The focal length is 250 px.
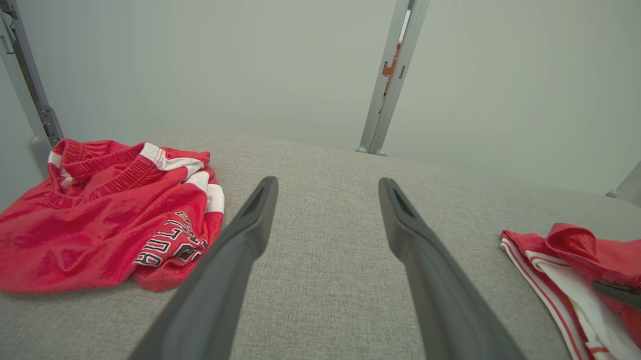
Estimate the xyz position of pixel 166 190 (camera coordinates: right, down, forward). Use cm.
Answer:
(-14.4, 1.7, 22.6)

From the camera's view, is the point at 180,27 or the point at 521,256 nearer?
the point at 521,256

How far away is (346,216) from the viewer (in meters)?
0.284

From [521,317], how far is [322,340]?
0.587 feet

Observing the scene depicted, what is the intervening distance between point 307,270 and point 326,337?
0.055 meters

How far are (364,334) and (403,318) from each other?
36 mm

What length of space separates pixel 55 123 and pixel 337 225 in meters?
1.007

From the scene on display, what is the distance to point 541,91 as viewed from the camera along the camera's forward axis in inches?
26.75

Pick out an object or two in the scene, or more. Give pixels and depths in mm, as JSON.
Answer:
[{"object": "garment", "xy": [576, 245], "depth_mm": 222}]

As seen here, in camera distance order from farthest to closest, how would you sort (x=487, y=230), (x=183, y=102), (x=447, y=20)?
1. (x=183, y=102)
2. (x=447, y=20)
3. (x=487, y=230)

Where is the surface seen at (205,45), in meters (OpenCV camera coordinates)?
(-0.302, -0.338, 0.637)

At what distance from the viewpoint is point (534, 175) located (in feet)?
2.707

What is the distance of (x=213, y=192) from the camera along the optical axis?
25.8 cm

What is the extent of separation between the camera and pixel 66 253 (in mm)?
174

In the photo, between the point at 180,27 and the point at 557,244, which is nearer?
the point at 557,244

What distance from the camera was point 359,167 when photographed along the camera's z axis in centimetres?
39.7

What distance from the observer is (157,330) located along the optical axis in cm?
5.2

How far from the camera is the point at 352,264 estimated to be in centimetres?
23.1
